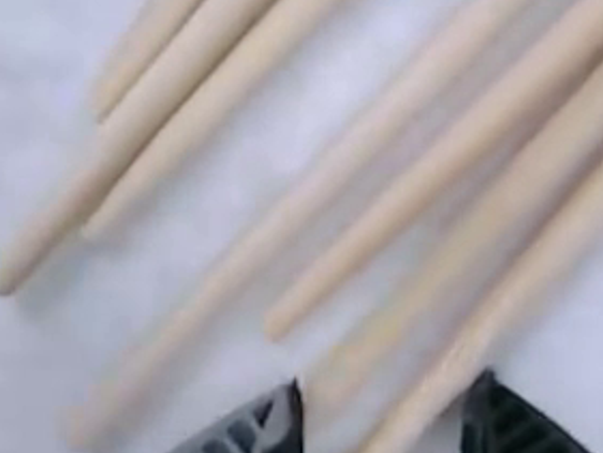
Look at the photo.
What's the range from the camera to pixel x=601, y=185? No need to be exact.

It's 5 inches away.

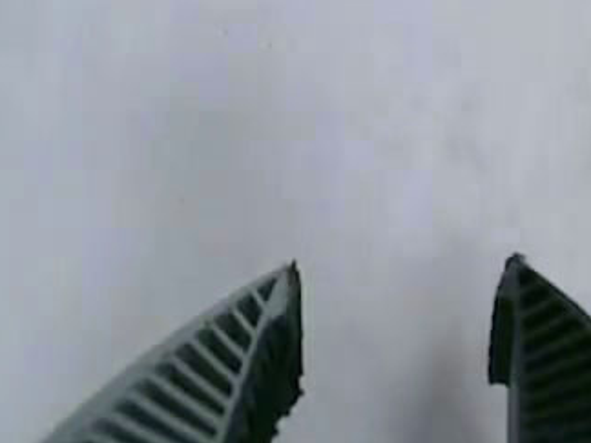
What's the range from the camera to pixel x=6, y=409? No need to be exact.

It's 8 inches away.

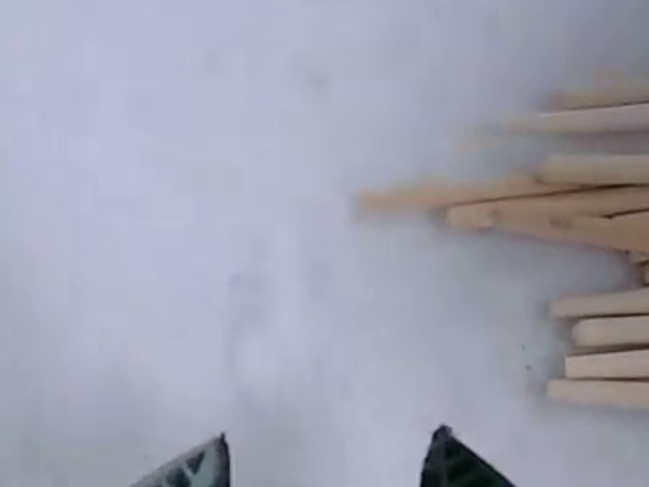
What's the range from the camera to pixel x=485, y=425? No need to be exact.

It's 7 inches away.

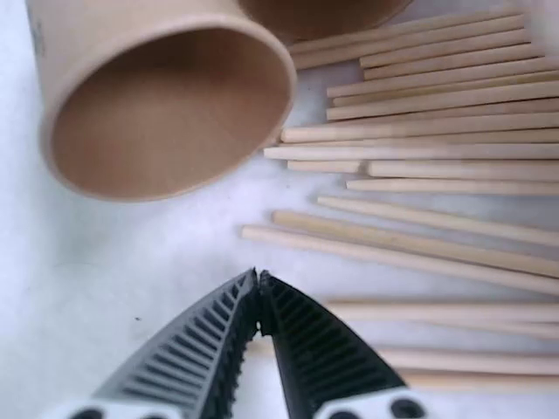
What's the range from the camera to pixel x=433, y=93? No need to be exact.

It's 7 inches away.

